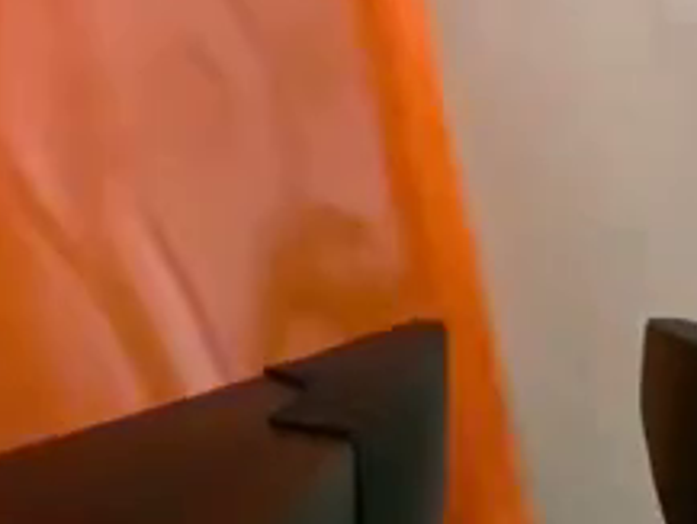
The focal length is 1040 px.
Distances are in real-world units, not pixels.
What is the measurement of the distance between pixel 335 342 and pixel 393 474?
119 millimetres

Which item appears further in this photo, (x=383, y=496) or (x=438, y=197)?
(x=438, y=197)

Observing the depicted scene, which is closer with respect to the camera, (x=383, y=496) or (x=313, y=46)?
(x=383, y=496)

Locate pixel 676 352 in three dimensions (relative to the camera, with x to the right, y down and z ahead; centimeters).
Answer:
(3.0, 0.8, 9.4)

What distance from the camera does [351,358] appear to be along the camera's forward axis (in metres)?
0.093

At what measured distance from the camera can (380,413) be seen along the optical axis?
0.258 ft

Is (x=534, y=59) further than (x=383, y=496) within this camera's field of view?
Yes

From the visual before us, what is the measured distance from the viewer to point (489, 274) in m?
0.185

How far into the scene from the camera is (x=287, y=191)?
19.3 centimetres

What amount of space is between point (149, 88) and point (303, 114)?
30 mm

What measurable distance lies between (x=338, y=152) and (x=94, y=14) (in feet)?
0.176

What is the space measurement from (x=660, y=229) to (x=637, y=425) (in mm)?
35

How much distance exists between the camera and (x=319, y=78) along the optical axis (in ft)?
0.625

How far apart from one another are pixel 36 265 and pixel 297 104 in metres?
0.058

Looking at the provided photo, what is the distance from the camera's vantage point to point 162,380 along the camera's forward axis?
199 millimetres

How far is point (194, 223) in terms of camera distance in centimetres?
19.6

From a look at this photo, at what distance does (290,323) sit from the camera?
0.194 meters

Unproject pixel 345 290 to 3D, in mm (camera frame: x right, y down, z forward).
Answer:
(0, 5, 191)

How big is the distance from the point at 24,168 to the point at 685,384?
148 millimetres

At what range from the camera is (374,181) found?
18.9 cm

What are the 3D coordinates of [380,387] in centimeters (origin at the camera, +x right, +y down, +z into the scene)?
(0.3, 1.0, 8.5)
